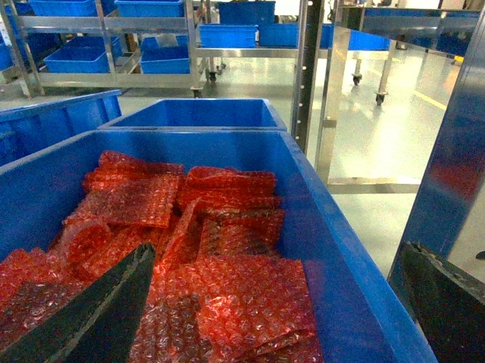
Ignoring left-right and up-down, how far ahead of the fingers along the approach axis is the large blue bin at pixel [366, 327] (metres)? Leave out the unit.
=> 0.021
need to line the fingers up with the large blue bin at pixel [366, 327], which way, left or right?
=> right
